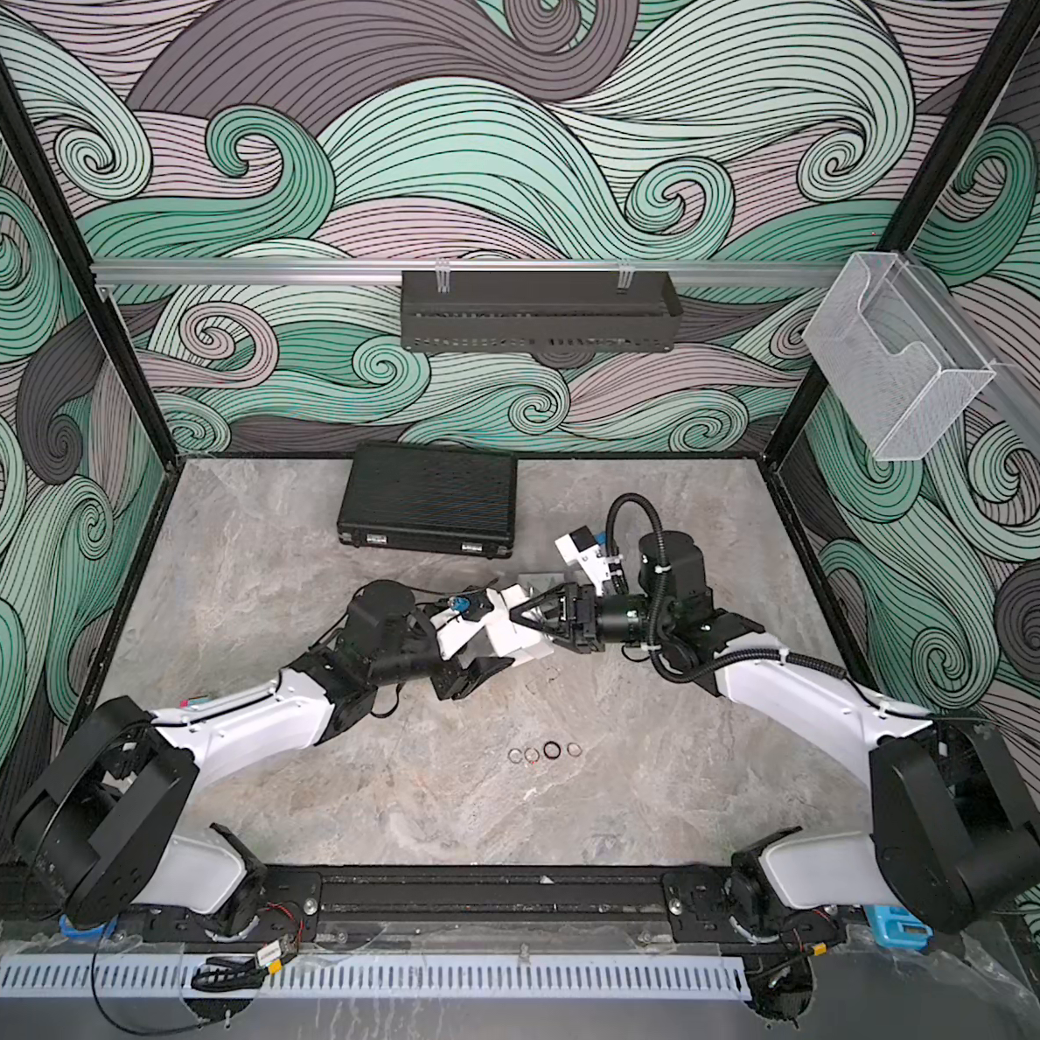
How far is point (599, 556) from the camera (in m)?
0.786
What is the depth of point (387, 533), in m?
1.060
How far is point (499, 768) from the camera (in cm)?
86.0
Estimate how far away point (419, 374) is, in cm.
114.8
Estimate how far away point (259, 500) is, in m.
1.174
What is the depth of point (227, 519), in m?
1.134
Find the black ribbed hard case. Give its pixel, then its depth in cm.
(422, 508), 112.5 cm
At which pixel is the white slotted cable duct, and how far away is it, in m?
(363, 977), 0.709 m
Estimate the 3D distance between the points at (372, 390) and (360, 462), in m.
0.133
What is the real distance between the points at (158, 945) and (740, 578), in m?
0.959
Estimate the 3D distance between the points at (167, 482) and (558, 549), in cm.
84.3
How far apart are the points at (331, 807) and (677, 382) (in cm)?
90.5
